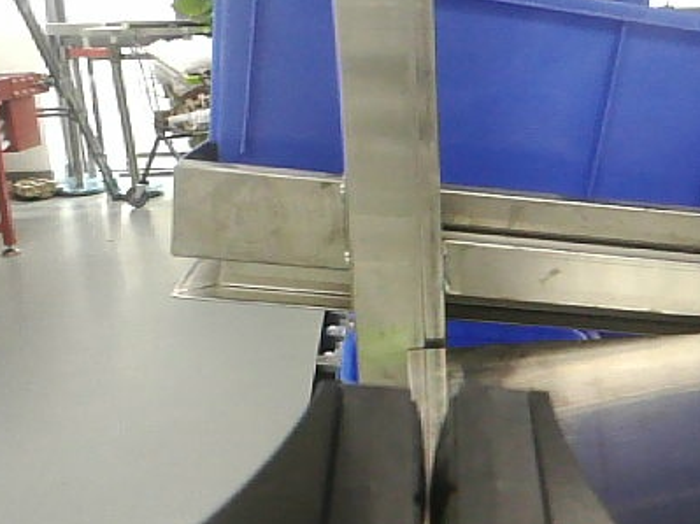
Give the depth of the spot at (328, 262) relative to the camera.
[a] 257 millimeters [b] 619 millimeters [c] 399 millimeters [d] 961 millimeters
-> b
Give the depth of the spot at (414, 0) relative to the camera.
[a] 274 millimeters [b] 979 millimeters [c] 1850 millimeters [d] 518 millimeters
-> d
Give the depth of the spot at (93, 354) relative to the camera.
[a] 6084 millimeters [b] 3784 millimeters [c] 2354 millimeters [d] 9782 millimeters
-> c
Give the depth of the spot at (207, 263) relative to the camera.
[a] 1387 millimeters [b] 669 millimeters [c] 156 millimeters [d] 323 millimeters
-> b
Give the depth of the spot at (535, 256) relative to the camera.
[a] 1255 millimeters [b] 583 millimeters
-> b
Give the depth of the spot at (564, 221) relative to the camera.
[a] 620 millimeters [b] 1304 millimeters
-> a
